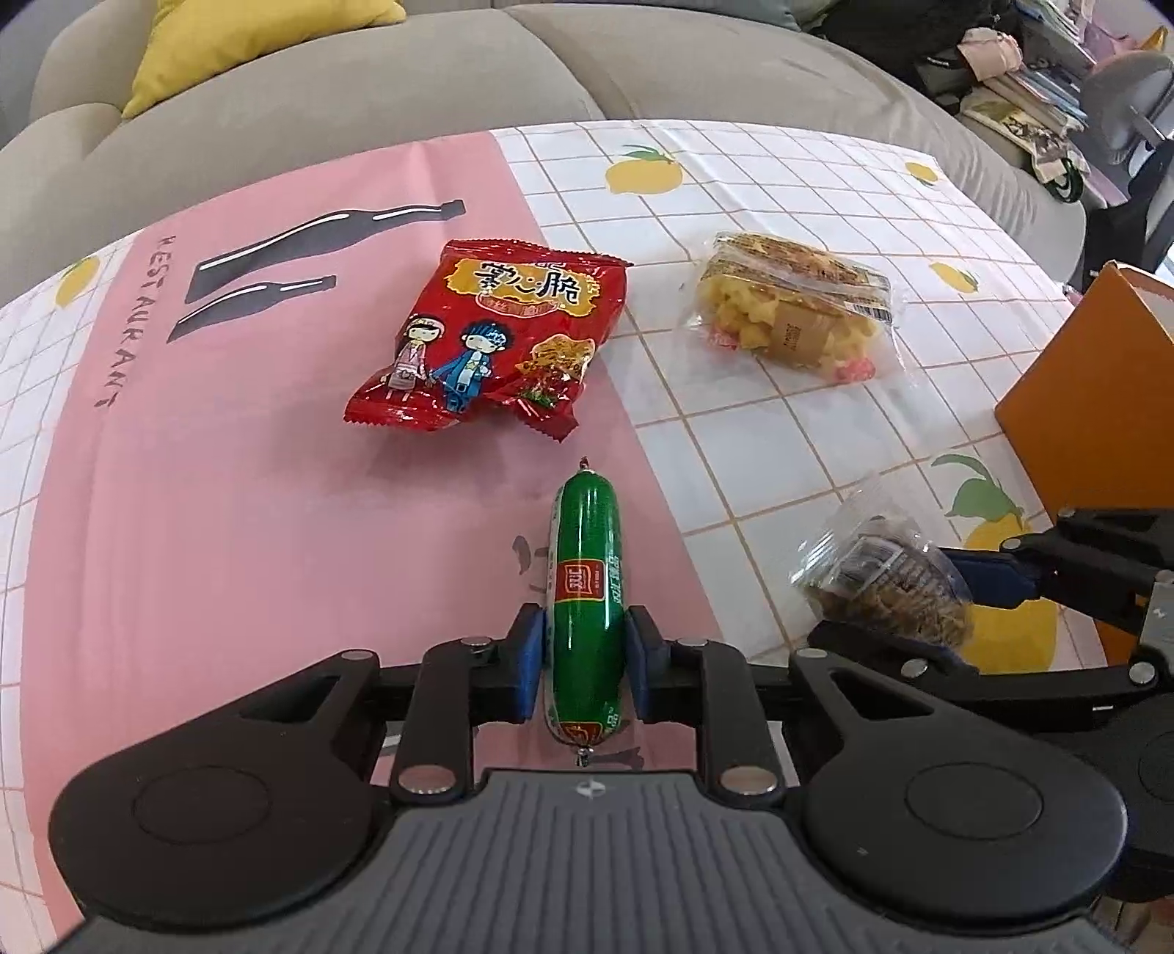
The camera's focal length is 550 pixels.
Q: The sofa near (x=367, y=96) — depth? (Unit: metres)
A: 0.38
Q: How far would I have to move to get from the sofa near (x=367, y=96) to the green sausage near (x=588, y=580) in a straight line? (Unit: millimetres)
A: 498
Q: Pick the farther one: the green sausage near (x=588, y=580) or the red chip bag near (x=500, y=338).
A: red chip bag
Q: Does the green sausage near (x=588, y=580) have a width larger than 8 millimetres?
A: yes
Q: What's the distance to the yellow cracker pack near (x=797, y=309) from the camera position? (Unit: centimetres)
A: 21
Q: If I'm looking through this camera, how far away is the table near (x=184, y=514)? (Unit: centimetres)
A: 17
